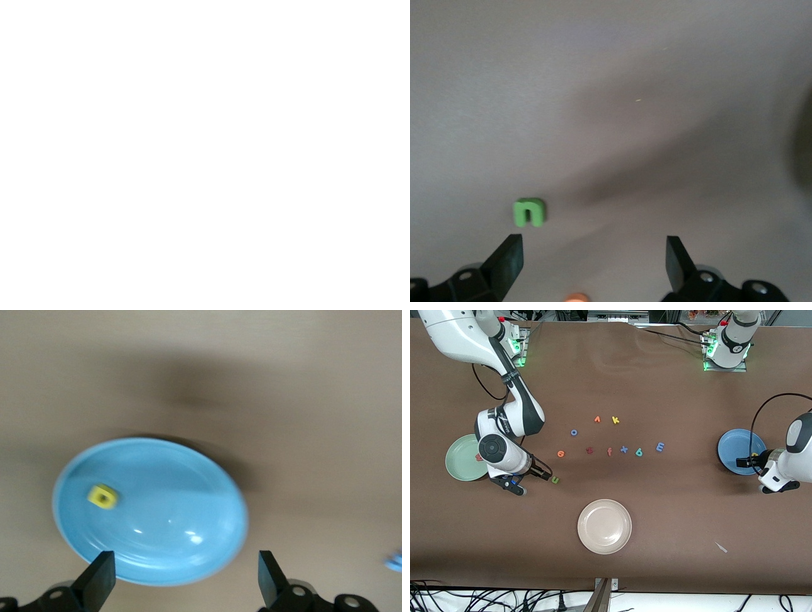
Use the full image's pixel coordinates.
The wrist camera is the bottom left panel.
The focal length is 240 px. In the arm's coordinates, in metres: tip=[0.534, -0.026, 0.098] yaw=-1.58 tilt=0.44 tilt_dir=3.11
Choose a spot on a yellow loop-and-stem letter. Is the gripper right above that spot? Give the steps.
Yellow loop-and-stem letter: pixel (101, 497)
Spot straight below the gripper: (193, 475)
Offset right in the image ≈ -0.100 m
Offset up in the image ≈ -0.024 m
Image right, in the arm's axes = (cos(yaw), sin(yaw)) = (cos(-1.58), sin(-1.58)) = (-0.009, -1.000)
Image up, in the arm's axes = (-sin(yaw), cos(yaw)) = (1.000, -0.009)
Move = offset right · image right + offset up · image up = -0.100 · (-0.009, -1.000) + (-0.024) · (1.000, -0.009) = (-0.023, 0.100) m
Goal = tip + move = (0.534, -0.026) + (-0.023, 0.100) = (0.511, 0.074) m
Distance to move = √((-0.023)² + 0.100²) = 0.103 m
Lined up (within 0.02 m)? 0.103 ≥ 0.02, so no
